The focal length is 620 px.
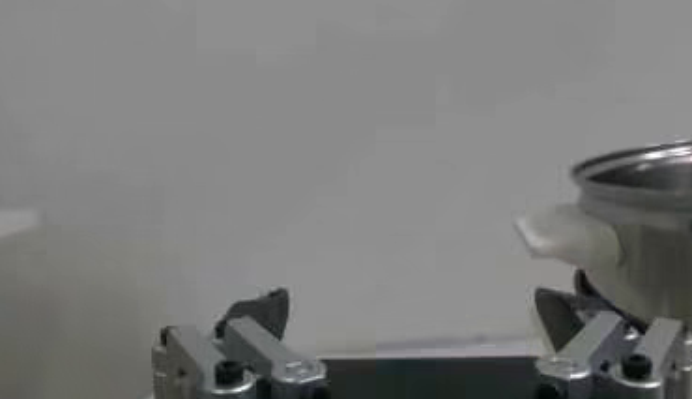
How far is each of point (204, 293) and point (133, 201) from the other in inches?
5.28

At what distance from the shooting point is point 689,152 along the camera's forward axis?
1.460 ft

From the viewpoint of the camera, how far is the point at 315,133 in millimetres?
685

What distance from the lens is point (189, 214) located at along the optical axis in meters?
0.72

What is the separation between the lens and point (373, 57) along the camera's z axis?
2.170ft

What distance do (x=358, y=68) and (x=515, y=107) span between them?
176 millimetres

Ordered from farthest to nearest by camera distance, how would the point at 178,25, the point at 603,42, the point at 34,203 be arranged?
the point at 34,203, the point at 178,25, the point at 603,42

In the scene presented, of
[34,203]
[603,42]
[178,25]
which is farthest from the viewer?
[34,203]

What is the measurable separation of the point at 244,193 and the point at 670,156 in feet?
1.46

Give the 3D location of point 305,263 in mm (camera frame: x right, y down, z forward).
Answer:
(-45, 71, 713)

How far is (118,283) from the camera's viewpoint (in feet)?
2.45

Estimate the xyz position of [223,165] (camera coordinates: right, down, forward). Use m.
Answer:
(-0.138, -0.039, 0.704)

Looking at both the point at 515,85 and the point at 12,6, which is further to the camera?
the point at 12,6

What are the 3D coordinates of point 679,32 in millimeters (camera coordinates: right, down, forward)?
(351, -174, 613)

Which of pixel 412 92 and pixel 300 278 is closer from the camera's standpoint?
pixel 412 92

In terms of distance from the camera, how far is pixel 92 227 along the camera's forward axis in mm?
737

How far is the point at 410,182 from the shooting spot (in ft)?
2.24

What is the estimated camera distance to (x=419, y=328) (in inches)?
28.01

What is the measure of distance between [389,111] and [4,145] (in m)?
0.45

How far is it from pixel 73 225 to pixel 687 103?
2.304ft

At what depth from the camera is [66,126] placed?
719mm

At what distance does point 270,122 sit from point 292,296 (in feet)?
0.66

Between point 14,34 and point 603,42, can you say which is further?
point 14,34
